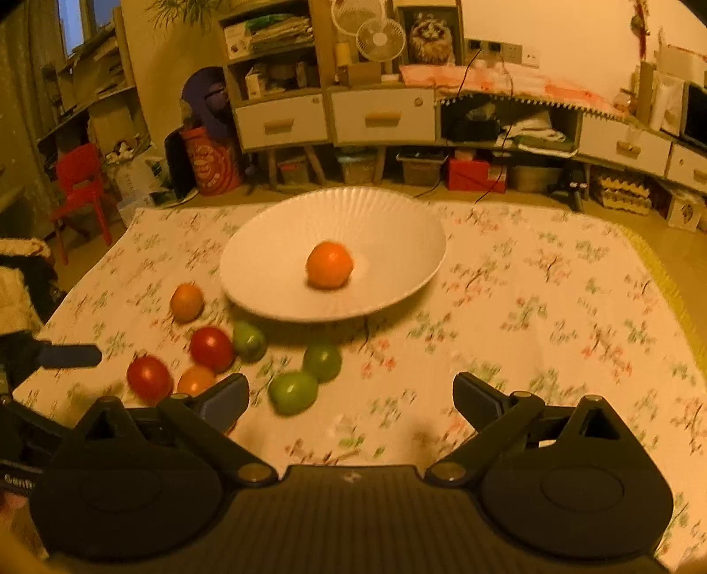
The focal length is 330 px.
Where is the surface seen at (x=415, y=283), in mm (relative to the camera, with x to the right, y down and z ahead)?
(49, -13, 243)

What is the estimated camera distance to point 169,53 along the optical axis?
3.672 feet

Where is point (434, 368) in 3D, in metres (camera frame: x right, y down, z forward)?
(0.060, 0.049, 0.226)

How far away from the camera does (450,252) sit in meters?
0.323

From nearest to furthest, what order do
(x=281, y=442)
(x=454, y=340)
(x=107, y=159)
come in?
(x=281, y=442) < (x=454, y=340) < (x=107, y=159)

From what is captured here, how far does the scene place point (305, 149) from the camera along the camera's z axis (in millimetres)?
1191

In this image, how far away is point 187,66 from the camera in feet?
3.841

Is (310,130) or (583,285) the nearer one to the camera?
(583,285)

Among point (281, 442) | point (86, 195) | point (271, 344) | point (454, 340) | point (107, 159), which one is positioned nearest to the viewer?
point (281, 442)

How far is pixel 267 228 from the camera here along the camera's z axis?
0.343 m

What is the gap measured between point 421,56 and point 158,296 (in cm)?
128.6

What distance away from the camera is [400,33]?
88.2 centimetres

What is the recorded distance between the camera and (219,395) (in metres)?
0.103

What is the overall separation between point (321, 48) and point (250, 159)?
1.906 ft

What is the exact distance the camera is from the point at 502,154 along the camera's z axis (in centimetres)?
101.7

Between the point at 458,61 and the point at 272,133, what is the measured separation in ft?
2.631

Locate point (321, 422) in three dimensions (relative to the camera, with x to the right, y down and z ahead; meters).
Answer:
(-0.019, 0.080, 0.206)

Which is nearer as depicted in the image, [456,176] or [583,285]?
[583,285]

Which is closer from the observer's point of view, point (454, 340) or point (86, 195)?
point (454, 340)

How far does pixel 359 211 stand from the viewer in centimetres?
35.6

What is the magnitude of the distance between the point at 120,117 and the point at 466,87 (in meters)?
1.787

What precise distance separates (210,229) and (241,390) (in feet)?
1.185

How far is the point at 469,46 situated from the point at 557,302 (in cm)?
125.1
